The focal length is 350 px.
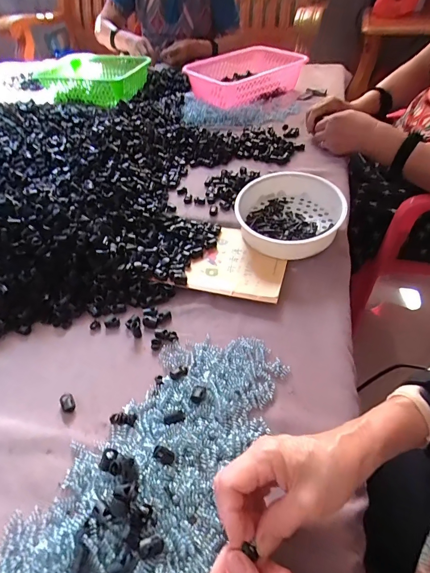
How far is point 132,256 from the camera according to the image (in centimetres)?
50.7

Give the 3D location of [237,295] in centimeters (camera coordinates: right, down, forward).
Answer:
(3.0, 1.2, 47.5)

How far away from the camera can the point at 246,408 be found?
14.71 inches

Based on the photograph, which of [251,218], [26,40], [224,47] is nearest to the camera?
[251,218]

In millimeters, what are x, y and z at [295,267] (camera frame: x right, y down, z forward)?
(120, -29, 518)

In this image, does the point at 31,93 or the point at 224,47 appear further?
the point at 224,47

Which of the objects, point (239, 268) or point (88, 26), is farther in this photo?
point (88, 26)

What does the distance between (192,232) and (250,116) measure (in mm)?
442

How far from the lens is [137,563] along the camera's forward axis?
0.279 m

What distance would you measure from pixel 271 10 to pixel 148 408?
197.5 centimetres

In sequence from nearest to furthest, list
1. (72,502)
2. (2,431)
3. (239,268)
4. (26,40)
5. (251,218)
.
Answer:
(72,502) → (2,431) → (239,268) → (251,218) → (26,40)

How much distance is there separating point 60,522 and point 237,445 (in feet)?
0.570

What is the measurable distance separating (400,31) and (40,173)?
2.459m

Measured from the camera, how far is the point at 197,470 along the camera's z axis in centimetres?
32.9

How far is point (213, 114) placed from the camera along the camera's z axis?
83.2 cm

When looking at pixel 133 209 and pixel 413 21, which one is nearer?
pixel 133 209

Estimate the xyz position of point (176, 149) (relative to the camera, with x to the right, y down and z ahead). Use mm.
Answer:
(-82, -293, 741)

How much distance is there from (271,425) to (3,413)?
30.2 centimetres

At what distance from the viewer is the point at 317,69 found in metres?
1.179

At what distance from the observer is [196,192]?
0.641 metres

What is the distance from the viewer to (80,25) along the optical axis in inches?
89.02

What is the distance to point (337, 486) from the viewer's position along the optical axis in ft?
0.823

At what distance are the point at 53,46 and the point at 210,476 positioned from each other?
263.4 centimetres
